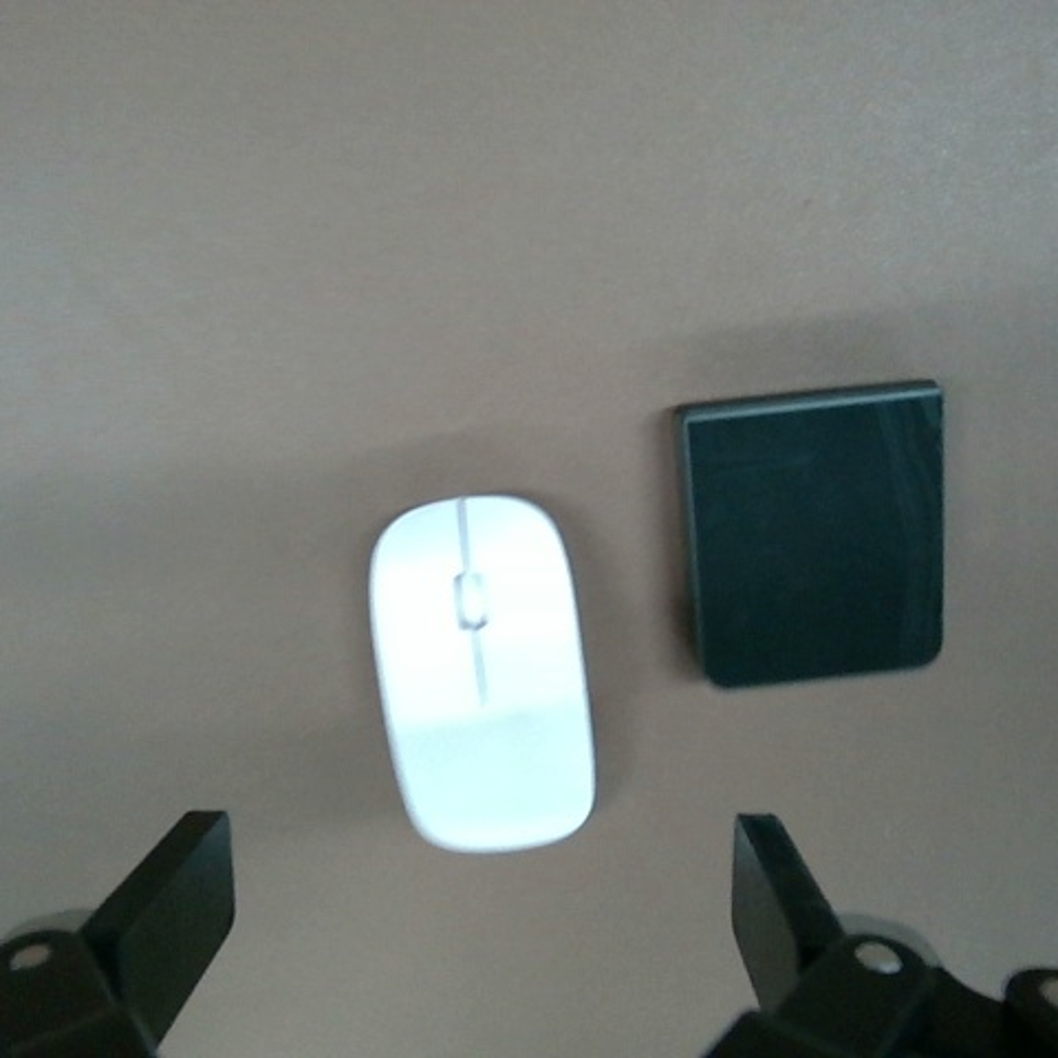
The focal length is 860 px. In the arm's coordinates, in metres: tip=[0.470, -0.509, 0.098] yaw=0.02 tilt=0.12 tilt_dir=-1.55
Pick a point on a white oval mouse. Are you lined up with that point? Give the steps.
White oval mouse: at (481, 697)
Where the gripper would land: (499, 702)
Gap right in the image ≈ -0.005 m
Gap up in the image ≈ 0.001 m
Image right, in the arm's axes = (cos(yaw), sin(yaw)) = (cos(0.02), sin(0.02)) = (1.000, 0.020)
Image up, in the arm's axes = (-sin(yaw), cos(yaw)) = (-0.020, 1.000)
Move = gap right · image right + gap up · image up = -0.005 · (1.000, 0.020) + 0.001 · (-0.020, 1.000) = (-0.005, 0.001) m
Target = tip + move = (0.470, -0.509) + (-0.005, 0.001) = (0.465, -0.508) m
Length of the move = √((-0.005)² + 0.001²) = 0.005 m
Lined up (within 0.02 m)? 0.005 < 0.02, so yes
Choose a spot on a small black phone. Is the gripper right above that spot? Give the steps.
Small black phone: at (816, 536)
Where the gripper would land: (499, 702)
Gap right in the image ≈ 0.091 m
Gap up in the image ≈ 0.043 m
Image right, in the arm's axes = (cos(yaw), sin(yaw)) = (cos(0.02), sin(0.02)) = (1.000, 0.020)
Image up, in the arm's axes = (-sin(yaw), cos(yaw)) = (-0.020, 1.000)
Move = gap right · image right + gap up · image up = 0.091 · (1.000, 0.020) + 0.043 · (-0.020, 1.000) = (0.090, 0.045) m
Target = tip + move = (0.470, -0.509) + (0.090, 0.045) = (0.560, -0.464) m
Length of the move = √(0.090² + 0.045²) = 0.101 m
Lined up (within 0.02 m)? 0.101 ≥ 0.02, so no
